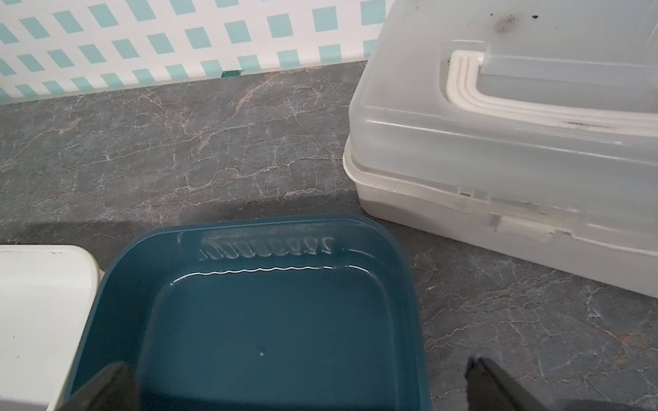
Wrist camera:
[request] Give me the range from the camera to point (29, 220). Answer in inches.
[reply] 15.9 inches from the camera.
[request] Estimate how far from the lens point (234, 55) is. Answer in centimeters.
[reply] Roughly 48.6 centimeters.
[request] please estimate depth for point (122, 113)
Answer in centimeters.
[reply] Approximately 47.2 centimeters.
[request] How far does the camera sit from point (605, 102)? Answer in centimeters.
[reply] 21.3 centimeters or so.
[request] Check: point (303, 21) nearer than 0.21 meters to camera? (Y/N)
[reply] N.
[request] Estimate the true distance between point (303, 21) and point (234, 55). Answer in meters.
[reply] Around 0.114 meters, point to point.
